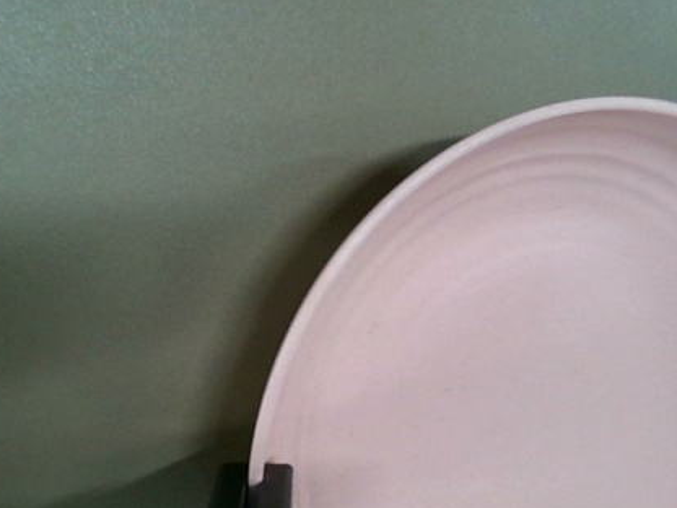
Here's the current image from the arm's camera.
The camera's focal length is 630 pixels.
What distance separates the spot at pixel x=48, y=295 from the camera? Roughly is fine. Answer in a sentence.
In this image, the depth of the spot at pixel x=48, y=295 is roughly 14 centimeters.

Where in the image do you see the pink plate, and how far from the camera (in cm)?
x=549, y=386, 19 centimeters

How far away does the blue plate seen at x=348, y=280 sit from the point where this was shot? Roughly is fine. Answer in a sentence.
I can't see the blue plate here.

